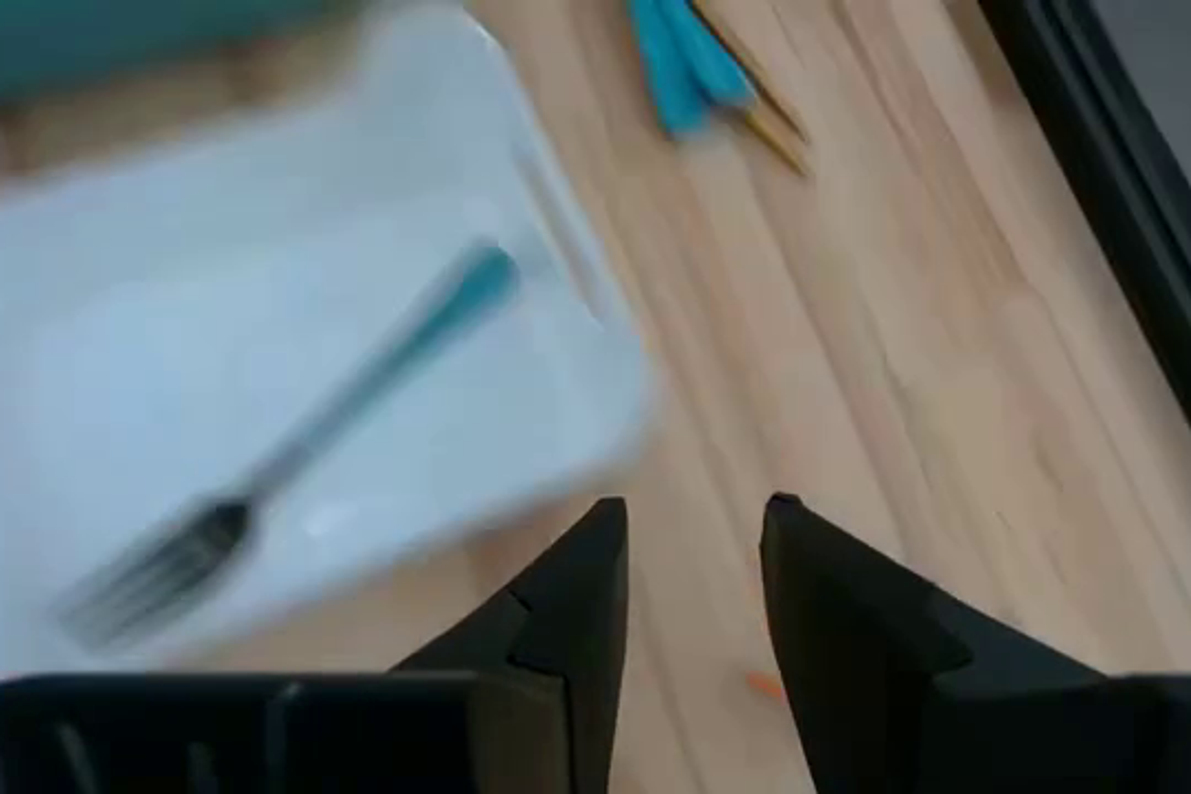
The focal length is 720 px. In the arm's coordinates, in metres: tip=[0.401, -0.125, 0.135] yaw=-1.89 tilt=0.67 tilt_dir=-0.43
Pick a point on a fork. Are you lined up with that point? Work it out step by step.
Fork: at (146, 587)
Spot straight below the gripper: (632, 581)
Offset right in the picture ≈ -0.157 m
Offset up in the picture ≈ -0.003 m
Picture right, in the arm's axes = (cos(yaw), sin(yaw)) = (cos(-1.89), sin(-1.89)) = (-0.314, -0.949)
Picture up, in the arm's axes = (-sin(yaw), cos(yaw)) = (0.949, -0.314)
Move = offset right × picture right + offset up × picture up = -0.157 × (-0.314, -0.949) + (-0.003) × (0.949, -0.314) = (0.046, 0.150) m
Target = tip + move = (0.401, -0.125) + (0.046, 0.150) = (0.447, 0.025) m
Distance to move = √(0.046² + 0.150²) = 0.157 m
Lined up (within 0.02 m)? 0.157 ≥ 0.02, so no
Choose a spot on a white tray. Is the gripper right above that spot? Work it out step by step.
White tray: at (170, 287)
Spot straight below the gripper: (632, 581)
Offset right in the picture ≈ -0.164 m
Offset up in the picture ≈ 0.098 m
Picture right, in the arm's axes = (cos(yaw), sin(yaw)) = (cos(-1.89), sin(-1.89)) = (-0.314, -0.949)
Picture up, in the arm's axes = (-sin(yaw), cos(yaw)) = (0.949, -0.314)
Move = offset right × picture right + offset up × picture up = -0.164 × (-0.314, -0.949) + 0.098 × (0.949, -0.314) = (0.144, 0.125) m
Target = tip + move = (0.401, -0.125) + (0.144, 0.125) = (0.545, 0.000) m
Distance to move = √(0.144² + 0.125²) = 0.191 m
Lined up (within 0.02 m)? 0.191 ≥ 0.02, so no
